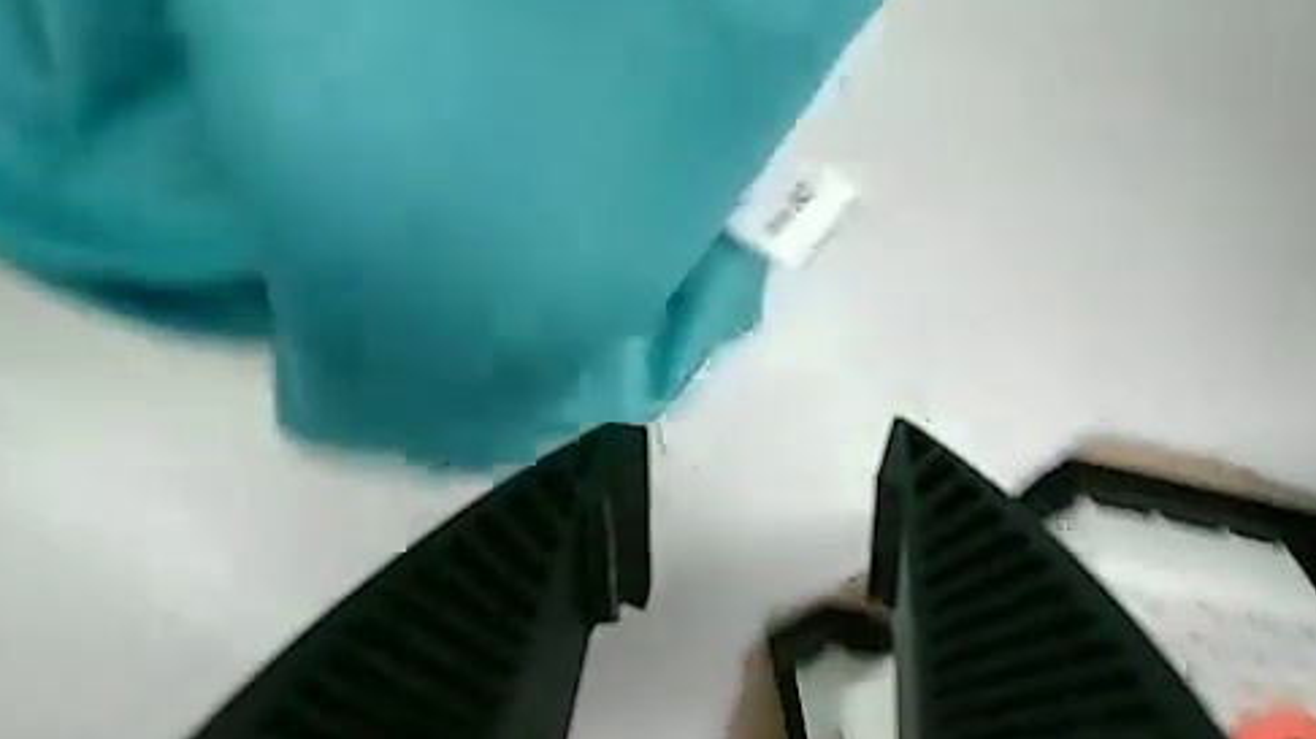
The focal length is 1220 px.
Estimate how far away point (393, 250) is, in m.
0.17
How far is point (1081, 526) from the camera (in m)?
0.22
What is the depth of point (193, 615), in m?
0.21
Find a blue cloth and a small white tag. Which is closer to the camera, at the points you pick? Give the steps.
Blue cloth: pixel (350, 1), depth ~ 15.5 cm
Small white tag: pixel (783, 217), depth ~ 18.0 cm
Comparison: 15.5 < 18.0
Closer: blue cloth
